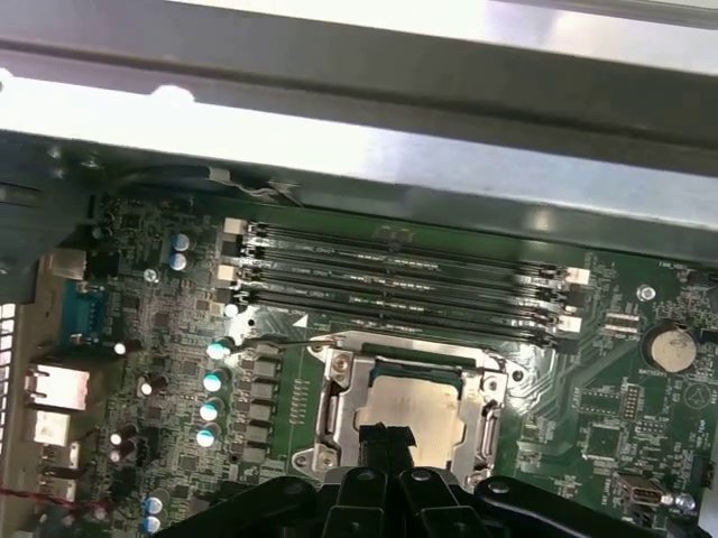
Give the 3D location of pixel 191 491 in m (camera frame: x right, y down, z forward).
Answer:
(-0.083, 0.107, 0.217)

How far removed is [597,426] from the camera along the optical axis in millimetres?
211

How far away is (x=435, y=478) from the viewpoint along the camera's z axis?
11.5cm

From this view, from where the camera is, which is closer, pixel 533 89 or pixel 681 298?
pixel 533 89

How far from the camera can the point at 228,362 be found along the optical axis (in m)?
0.21

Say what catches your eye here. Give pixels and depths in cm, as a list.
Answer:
- cpu (416, 406): 20.4 cm
- case wall (370, 147): 5.7 cm

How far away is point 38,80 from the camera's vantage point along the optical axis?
0.06 metres

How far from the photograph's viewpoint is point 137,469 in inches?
8.51

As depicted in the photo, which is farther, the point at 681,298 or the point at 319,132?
the point at 681,298

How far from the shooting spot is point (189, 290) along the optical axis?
0.697 feet

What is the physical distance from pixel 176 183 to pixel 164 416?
0.370ft

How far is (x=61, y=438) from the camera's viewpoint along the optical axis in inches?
7.40

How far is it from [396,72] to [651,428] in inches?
8.98

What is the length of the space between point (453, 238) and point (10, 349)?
0.19 meters

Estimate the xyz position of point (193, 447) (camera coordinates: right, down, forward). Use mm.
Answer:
(-81, 85, 216)

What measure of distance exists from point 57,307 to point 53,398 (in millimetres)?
40

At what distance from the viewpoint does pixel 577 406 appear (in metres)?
0.21

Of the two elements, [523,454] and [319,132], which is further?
[523,454]
